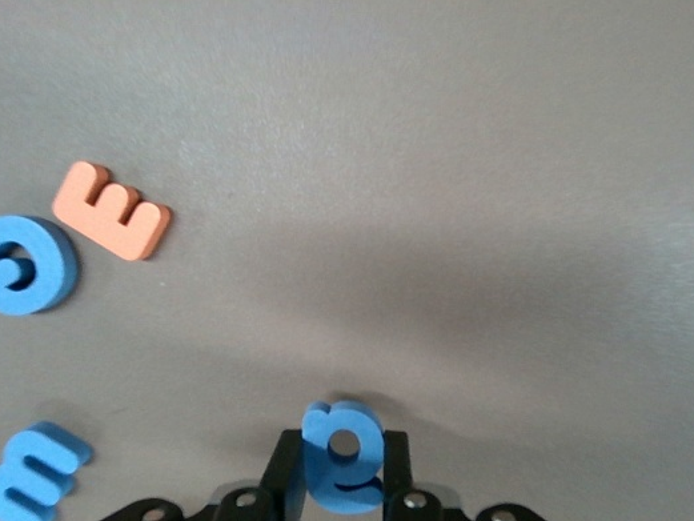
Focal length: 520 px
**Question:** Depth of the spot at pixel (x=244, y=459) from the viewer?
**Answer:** 17.8 cm

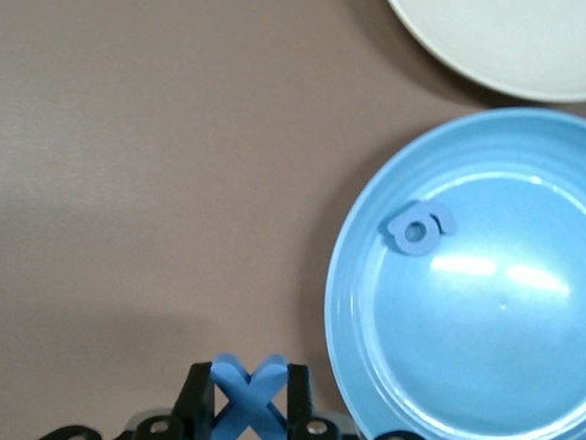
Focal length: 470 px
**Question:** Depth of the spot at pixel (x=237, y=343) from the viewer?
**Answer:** 24.4 cm

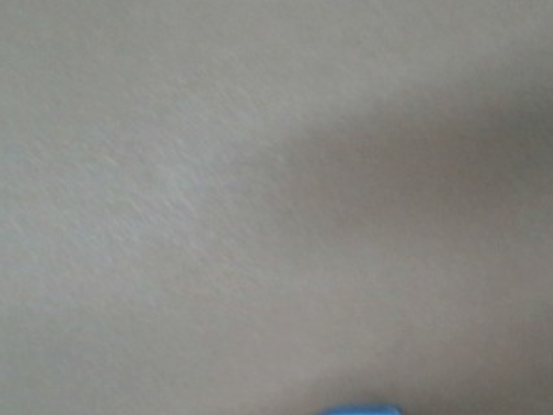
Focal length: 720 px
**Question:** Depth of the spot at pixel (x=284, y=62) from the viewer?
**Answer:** 17.9 cm

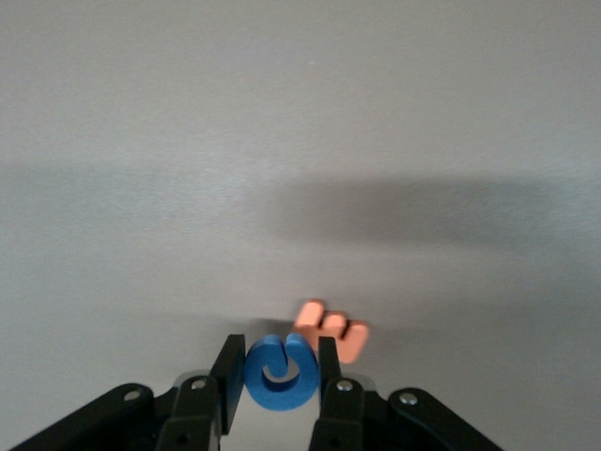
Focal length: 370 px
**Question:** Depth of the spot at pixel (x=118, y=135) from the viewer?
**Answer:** 17.9 cm

